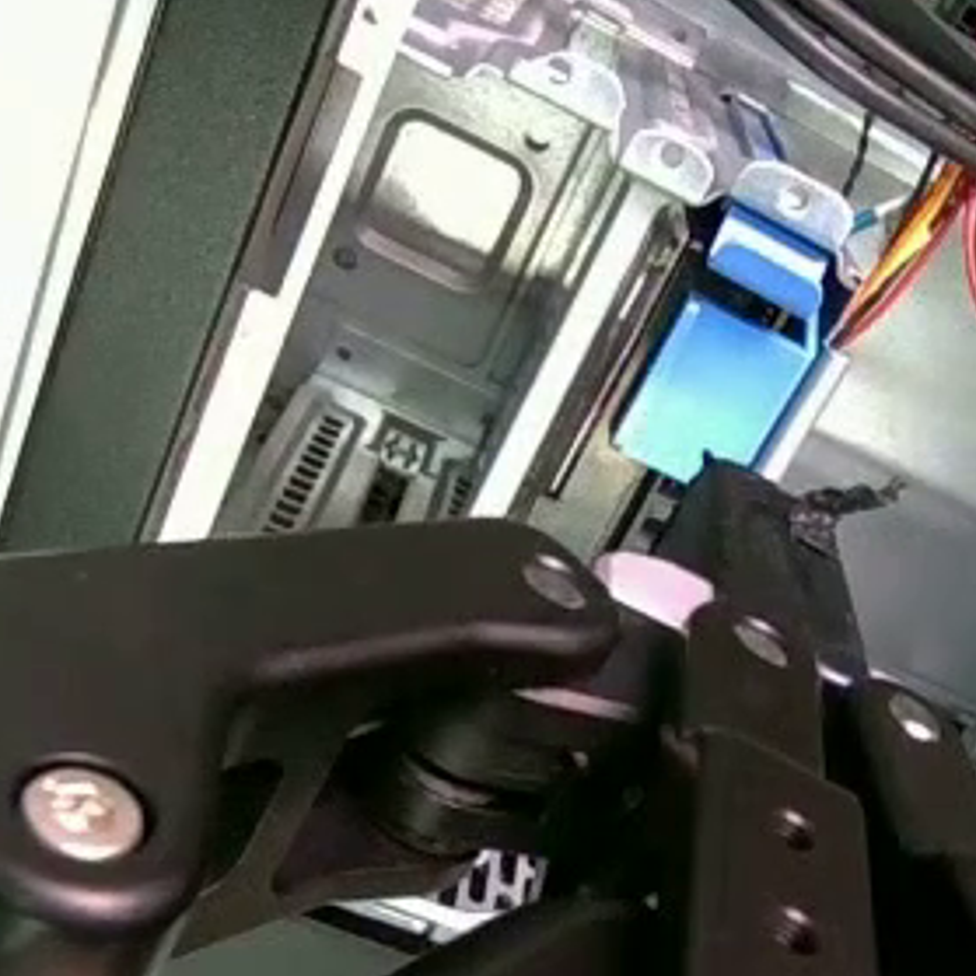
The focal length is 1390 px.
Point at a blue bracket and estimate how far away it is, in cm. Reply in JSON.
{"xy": [722, 386], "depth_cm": 20.5}
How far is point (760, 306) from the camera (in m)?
0.206
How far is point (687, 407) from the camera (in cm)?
20.6
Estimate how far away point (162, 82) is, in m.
0.167
